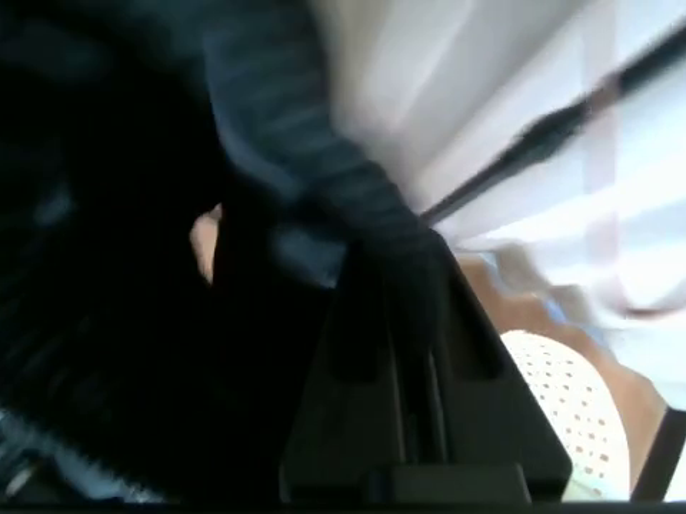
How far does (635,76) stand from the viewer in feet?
0.888

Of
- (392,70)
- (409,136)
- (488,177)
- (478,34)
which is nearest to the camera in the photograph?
(488,177)

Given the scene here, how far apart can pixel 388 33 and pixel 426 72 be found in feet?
0.420

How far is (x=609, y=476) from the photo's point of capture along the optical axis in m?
0.893

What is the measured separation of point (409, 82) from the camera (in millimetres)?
806

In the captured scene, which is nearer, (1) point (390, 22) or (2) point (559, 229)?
(1) point (390, 22)

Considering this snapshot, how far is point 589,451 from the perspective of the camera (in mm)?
947

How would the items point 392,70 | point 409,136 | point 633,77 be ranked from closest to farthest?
point 633,77
point 392,70
point 409,136

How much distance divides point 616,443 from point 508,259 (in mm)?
464

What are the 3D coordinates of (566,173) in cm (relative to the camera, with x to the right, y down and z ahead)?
(35.7, -13.3, 72.5)

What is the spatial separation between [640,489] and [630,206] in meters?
0.939

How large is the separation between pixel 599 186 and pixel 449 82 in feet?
0.931

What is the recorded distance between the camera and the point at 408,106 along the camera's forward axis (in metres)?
0.873

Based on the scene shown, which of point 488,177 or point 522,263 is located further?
point 522,263

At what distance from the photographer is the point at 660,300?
0.881 meters

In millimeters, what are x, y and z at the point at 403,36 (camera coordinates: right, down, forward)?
(90, -324, 677)

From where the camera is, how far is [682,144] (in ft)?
1.785

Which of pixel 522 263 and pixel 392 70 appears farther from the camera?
pixel 522 263

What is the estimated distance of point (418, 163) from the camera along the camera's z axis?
0.933 meters

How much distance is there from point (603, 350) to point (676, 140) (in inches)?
35.23

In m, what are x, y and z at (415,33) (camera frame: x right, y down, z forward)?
(0.106, -0.328, 0.676)

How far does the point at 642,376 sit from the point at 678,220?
791mm

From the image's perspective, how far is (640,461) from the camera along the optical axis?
4.013 feet
